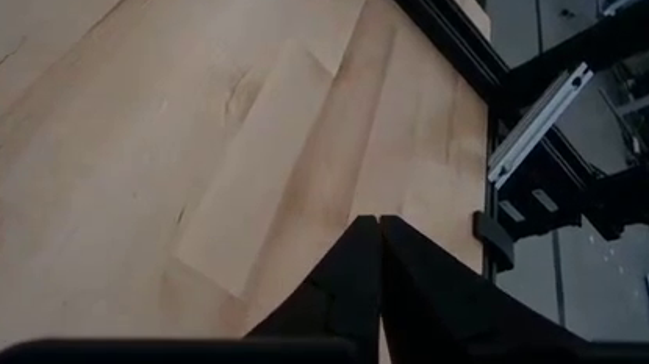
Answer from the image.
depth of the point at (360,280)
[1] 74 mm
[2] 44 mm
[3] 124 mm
[1]
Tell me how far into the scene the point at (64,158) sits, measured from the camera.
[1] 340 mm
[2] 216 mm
[2]
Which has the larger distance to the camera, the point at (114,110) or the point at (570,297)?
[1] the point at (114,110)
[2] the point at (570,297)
[2]
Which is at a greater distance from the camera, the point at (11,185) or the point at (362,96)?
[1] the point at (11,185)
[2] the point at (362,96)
[2]
